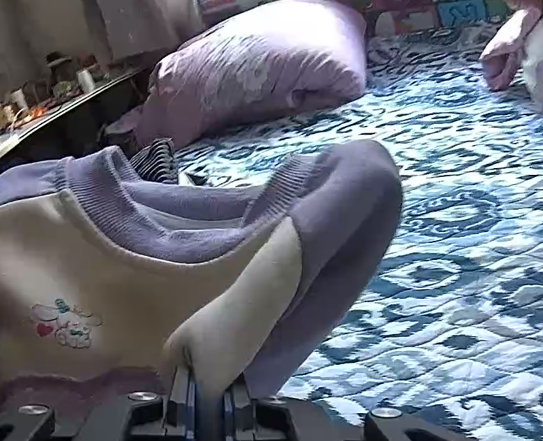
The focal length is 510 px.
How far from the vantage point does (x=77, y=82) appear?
1.843 metres

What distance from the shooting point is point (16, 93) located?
184.0 cm

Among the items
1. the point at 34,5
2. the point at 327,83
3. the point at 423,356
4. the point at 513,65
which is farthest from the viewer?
the point at 34,5

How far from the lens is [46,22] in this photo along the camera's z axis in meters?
2.019

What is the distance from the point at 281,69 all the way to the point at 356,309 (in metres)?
0.869

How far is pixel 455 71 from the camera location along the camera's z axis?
134.0 cm

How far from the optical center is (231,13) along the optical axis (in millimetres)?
1782

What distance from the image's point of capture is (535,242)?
574mm

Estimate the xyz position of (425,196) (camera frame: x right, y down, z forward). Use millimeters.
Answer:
(240, -39, 764)

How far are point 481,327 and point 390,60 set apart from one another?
1.296 m

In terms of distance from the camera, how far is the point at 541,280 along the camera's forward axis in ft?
1.689

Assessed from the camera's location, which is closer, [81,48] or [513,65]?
[513,65]

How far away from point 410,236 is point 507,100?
1.933 ft

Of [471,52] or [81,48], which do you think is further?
[81,48]

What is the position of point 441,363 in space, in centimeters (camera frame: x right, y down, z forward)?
(16.9, 13.6, 46.2)

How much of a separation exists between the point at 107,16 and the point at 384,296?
1.743 meters

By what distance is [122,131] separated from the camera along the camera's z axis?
1.776 meters

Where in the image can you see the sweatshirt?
(105, 267)
